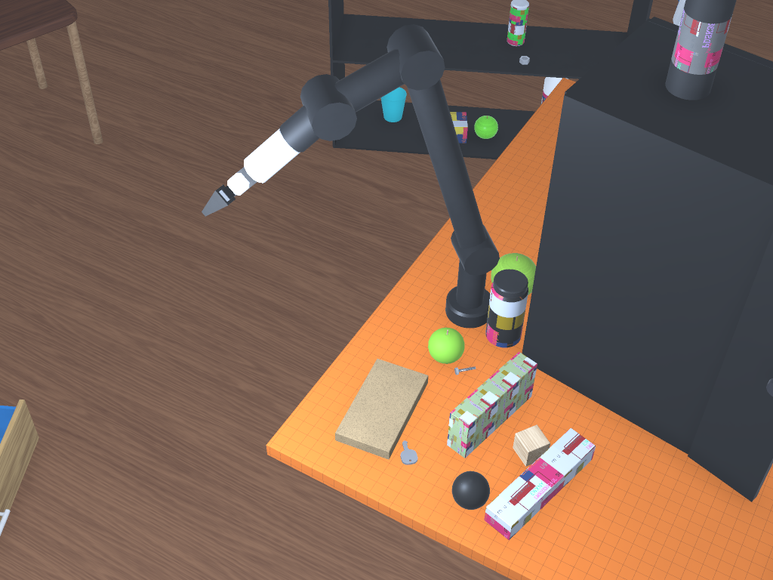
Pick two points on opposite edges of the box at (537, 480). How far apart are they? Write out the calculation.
True size ≈ 5.6 cm
Opposite edges: (526, 469), (553, 496)
Size in the image = sqrt((553 - 526)^2 + (496 - 469)^2) = 38 px
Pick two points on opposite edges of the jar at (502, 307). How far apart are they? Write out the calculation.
True size ≈ 5.8 cm
Opposite edges: (489, 306), (524, 310)
Size in the image = sqrt((524 - 489)^2 + (310 - 306)^2) = 35 px
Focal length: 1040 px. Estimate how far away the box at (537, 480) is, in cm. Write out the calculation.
Depth = focal length * true size / size in the image = 1040 * 5.6 / 38 = 153.3 cm
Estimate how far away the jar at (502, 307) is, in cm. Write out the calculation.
Depth = focal length * true size / size in the image = 1040 * 5.8 / 35 = 172.3 cm
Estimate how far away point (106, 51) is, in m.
3.65
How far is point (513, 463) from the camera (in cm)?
162.4
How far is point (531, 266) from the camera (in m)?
1.83
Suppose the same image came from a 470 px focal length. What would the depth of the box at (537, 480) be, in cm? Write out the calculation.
Depth = focal length * true size / size in the image = 470 * 5.6 / 38 = 69.3 cm
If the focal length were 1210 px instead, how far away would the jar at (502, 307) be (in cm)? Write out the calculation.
Depth = focal length * true size / size in the image = 1210 * 5.8 / 35 = 200.5 cm
